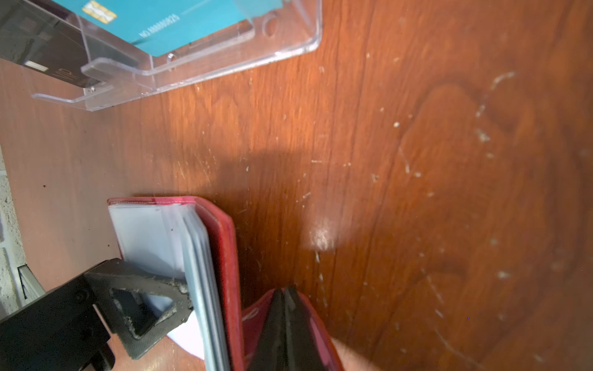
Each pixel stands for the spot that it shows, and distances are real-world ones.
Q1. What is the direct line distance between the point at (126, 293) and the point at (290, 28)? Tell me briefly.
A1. Close to 17.4 centimeters.

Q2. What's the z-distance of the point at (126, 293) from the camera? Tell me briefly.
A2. About 13.8 centimeters from the camera.

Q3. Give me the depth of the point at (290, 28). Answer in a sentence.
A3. It's about 7.5 centimeters away.

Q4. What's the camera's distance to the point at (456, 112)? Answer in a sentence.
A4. The camera is 5.8 centimeters from the point at (456, 112).

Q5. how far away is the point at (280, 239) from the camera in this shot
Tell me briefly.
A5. Roughly 9.4 centimeters from the viewpoint.

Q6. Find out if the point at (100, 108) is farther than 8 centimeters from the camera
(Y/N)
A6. Y

